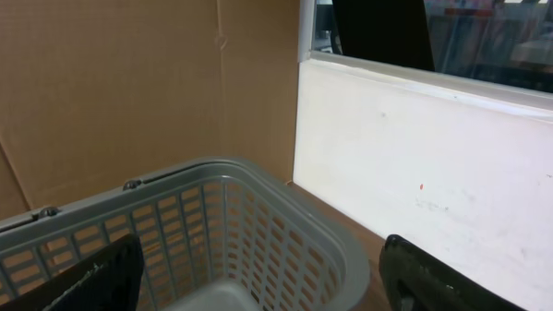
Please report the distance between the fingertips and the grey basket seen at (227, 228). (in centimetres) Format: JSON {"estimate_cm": 41.8}
